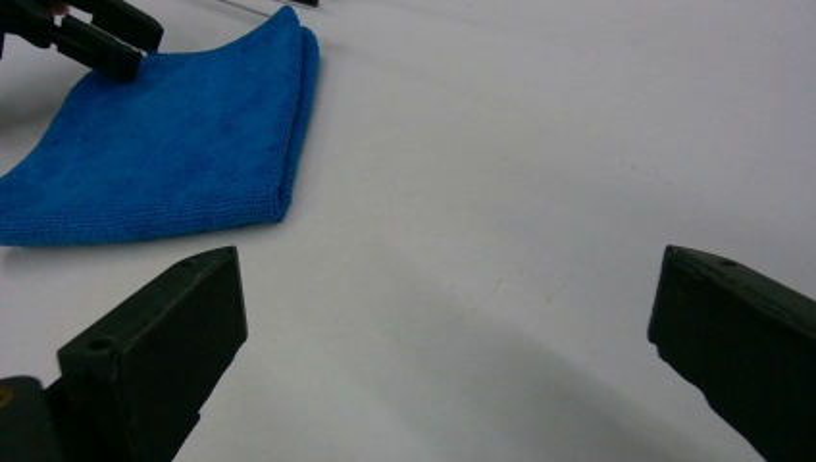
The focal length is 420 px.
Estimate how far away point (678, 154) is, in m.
0.178
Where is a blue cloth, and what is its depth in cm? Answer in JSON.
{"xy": [162, 158], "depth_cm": 22.5}
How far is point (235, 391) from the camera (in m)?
0.149
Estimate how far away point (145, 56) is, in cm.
29.2
